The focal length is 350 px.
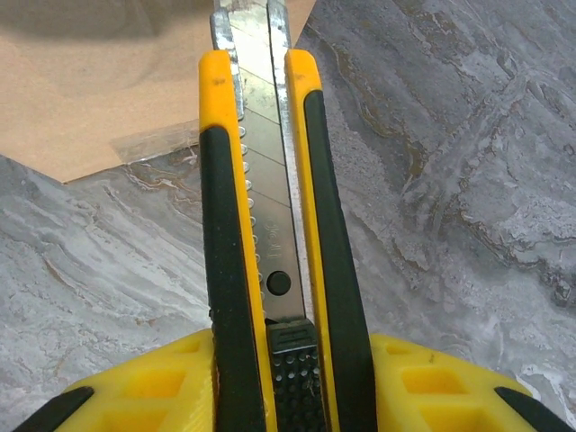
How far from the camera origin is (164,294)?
0.227 metres

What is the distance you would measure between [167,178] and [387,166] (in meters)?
0.169

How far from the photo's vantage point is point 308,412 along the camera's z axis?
0.077m

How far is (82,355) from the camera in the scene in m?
0.211

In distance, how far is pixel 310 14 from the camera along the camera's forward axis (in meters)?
0.281

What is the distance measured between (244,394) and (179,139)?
185 mm

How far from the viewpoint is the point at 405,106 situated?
0.970 ft

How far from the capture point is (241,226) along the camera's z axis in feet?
0.249

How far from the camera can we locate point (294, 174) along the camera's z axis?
0.285 feet

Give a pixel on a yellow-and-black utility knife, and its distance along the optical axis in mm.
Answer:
(261, 180), 86 mm

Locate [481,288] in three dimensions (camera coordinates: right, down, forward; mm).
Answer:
(162, 61, 295)

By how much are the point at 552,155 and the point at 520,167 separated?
43 mm

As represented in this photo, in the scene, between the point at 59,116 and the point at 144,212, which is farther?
the point at 144,212

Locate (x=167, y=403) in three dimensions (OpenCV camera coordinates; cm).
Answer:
(-2.0, 3.2, 5.9)

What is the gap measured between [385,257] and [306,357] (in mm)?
209

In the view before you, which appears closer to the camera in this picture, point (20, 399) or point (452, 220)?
point (20, 399)

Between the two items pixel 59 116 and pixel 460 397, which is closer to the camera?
pixel 460 397

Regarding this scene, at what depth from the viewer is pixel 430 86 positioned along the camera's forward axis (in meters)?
0.306
